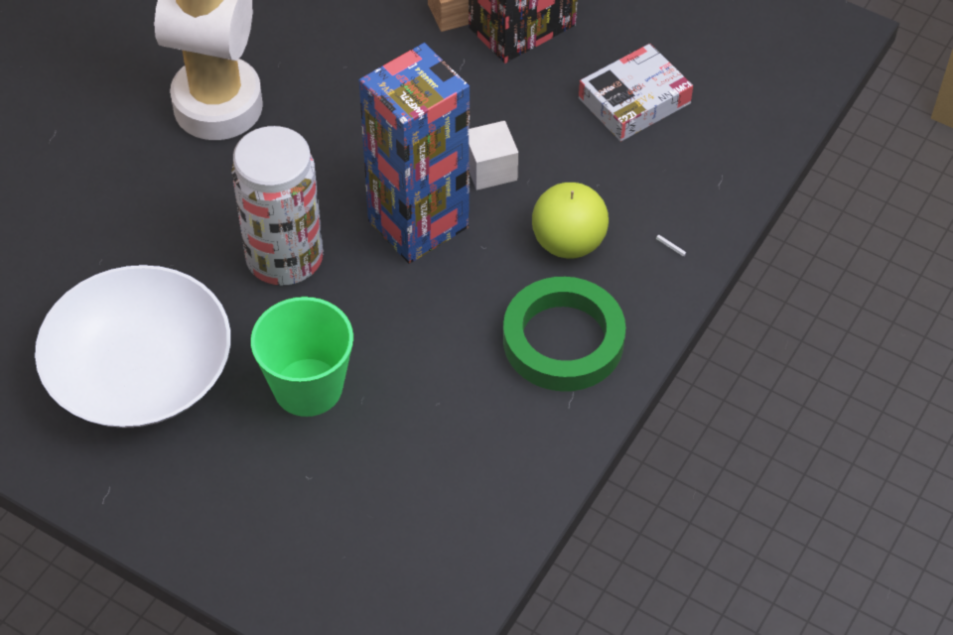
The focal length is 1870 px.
Tell me how far into the scene the spot at (621, 333) sits, measured from the camera. (Unit: feet) Answer in a sentence.

The camera depth at the spot at (621, 333) is 5.5 feet.

What's the as-the-crow-flies distance from the bowl at pixel (133, 345) to the cup at pixel (304, 352), in feet? Answer in a sentence.

In the real scene, the bowl at pixel (133, 345) and the cup at pixel (304, 352) are separated by 0.5 feet, point to point.

What's the distance between the jar at pixel (277, 204) and the spot at (946, 467), in feet? Answer in a sentence.

Between the jar at pixel (277, 204) and the spot at (946, 467), the distance is 4.3 feet.

Not the pixel distance, the real one: how far is the spot at (446, 178) from the spot at (812, 262), in feet? Answer in a sentence.

distance from the spot at (446, 178) to the spot at (812, 262) is roughly 4.0 feet

